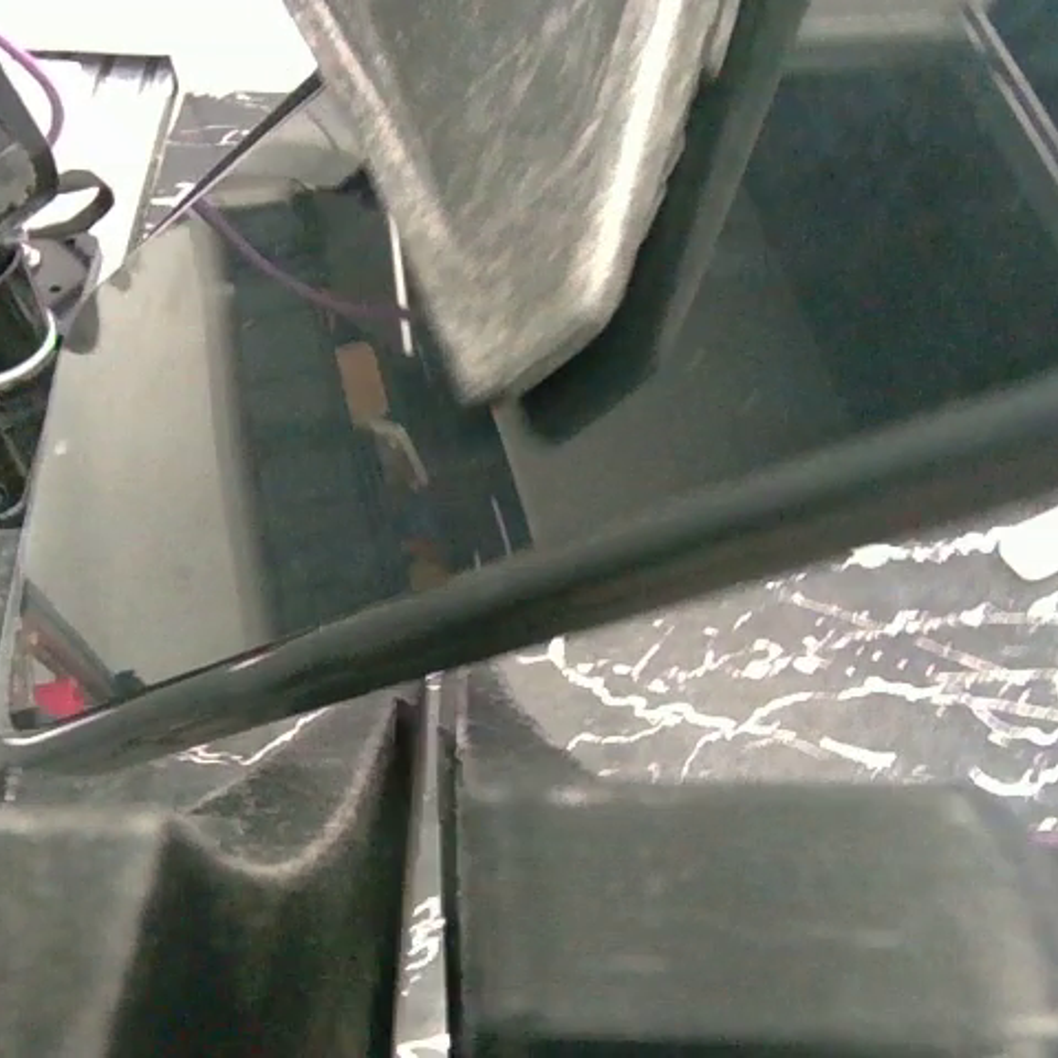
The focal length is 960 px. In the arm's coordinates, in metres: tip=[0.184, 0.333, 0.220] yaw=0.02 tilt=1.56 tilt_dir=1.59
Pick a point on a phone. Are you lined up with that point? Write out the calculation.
Phone: pixel (314, 534)
Where the gripper would land if it went straight down: (431, 651)
Offset right in the picture ≈ -0.011 m
Offset up in the picture ≈ -0.028 m (as if seen from straight overhead; perspective puts the point's pixel above the landing spot)
Picture right, in the arm's axes = (cos(yaw), sin(yaw)) = (cos(0.02), sin(0.02)) = (1.000, 0.020)
Picture up, in the arm's axes = (-sin(yaw), cos(yaw)) = (-0.020, 1.000)
Move = offset right × picture right + offset up × picture up = -0.011 × (1.000, 0.020) + (-0.028) × (-0.020, 1.000) = (-0.010, -0.028) m
Goal = tip + move = (0.184, 0.333) + (-0.010, -0.028) = (0.174, 0.305) m
Distance to move = √((-0.010)² + (-0.028)²) = 0.030 m
Lined up (within 0.02 m)? 0.030 ≥ 0.02, so no
